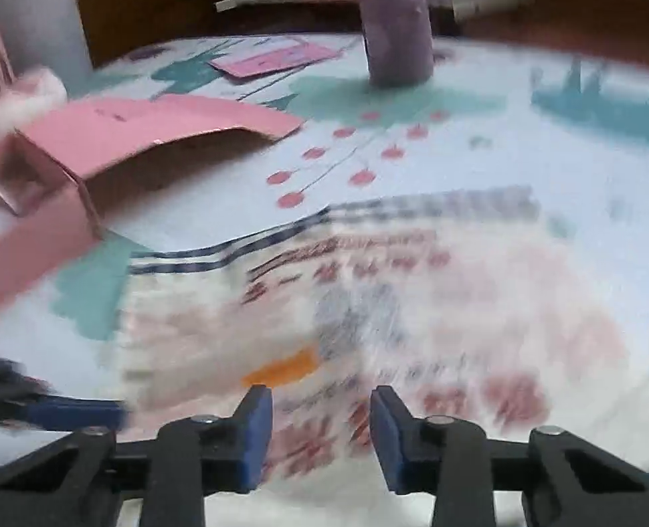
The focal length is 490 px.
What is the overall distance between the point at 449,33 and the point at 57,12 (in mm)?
901

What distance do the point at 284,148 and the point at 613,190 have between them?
1.035 ft

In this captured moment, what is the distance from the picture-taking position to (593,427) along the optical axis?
0.204 metres

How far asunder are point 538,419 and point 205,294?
0.221m

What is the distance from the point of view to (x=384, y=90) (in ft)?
1.963

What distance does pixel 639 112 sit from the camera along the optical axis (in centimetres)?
48.0

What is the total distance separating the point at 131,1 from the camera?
4.377ft

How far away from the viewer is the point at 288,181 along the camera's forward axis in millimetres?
436

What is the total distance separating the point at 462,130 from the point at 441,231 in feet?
0.600

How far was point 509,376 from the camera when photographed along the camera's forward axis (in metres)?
0.237

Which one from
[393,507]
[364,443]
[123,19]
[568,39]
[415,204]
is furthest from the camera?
[123,19]

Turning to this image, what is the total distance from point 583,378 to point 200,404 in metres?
0.203

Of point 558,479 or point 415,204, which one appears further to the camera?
point 415,204

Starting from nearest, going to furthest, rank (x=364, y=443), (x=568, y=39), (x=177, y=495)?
1. (x=177, y=495)
2. (x=364, y=443)
3. (x=568, y=39)

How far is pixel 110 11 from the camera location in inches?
50.53

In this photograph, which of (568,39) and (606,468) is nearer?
(606,468)

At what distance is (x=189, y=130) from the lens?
447mm

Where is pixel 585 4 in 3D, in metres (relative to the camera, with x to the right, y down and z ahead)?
(0.691, -0.693, 1.059)

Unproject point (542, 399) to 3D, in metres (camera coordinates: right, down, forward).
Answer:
(0.108, 0.066, 0.223)

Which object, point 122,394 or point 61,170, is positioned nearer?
point 122,394

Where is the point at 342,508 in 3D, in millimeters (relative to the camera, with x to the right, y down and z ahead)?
(8, 105, 195)

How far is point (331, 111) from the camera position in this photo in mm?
562

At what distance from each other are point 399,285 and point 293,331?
2.81 inches
